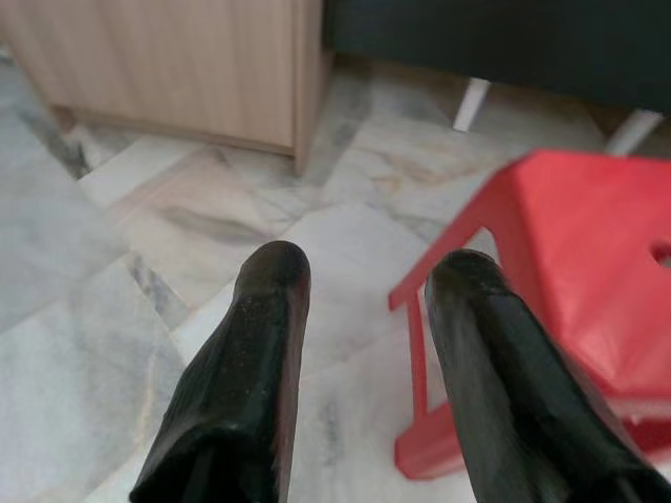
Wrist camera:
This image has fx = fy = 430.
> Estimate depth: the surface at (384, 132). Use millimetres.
The camera is 1042 millimetres from the surface at (384, 132).
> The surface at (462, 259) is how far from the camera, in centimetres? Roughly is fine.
I'd say 10 centimetres.
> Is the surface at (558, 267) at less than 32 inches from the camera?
Yes
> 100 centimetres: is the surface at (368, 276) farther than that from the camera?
No
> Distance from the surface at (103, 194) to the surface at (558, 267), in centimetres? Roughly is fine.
roughly 86 centimetres
